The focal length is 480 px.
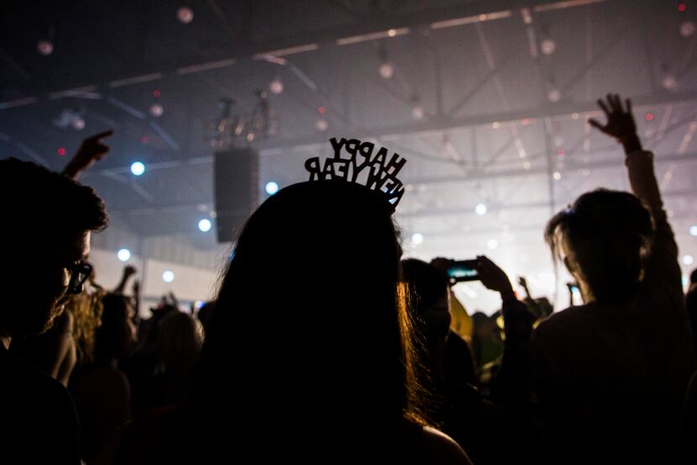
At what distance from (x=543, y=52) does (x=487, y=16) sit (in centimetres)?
218

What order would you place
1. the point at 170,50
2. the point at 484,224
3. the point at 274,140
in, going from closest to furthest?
the point at 170,50 < the point at 274,140 < the point at 484,224

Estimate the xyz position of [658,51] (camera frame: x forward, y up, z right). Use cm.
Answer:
(730, 277, 476)

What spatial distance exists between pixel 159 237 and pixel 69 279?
58.5ft

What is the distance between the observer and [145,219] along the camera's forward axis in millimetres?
17047

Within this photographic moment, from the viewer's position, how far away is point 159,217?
1698 centimetres

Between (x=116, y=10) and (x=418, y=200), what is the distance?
34.3ft

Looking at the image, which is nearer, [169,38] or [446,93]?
[169,38]

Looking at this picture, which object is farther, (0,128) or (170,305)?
(0,128)

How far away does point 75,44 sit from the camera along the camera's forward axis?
7.18 m

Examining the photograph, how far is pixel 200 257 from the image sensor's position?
19969mm

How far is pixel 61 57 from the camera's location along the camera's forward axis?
297 inches

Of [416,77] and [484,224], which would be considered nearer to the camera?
[416,77]

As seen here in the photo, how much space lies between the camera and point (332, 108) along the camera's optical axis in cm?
892

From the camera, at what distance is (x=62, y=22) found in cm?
676

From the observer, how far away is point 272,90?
8.13m

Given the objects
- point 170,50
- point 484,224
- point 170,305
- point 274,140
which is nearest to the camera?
point 170,305

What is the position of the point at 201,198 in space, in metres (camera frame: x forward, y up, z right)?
(14.41, 1.04, -4.44)

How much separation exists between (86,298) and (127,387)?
1.61 ft

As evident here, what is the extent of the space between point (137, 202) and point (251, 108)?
7463 mm

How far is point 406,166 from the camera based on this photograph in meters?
12.6

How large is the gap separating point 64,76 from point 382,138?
5.30m

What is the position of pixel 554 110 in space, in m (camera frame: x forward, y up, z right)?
(7.76, 1.98, 3.36)
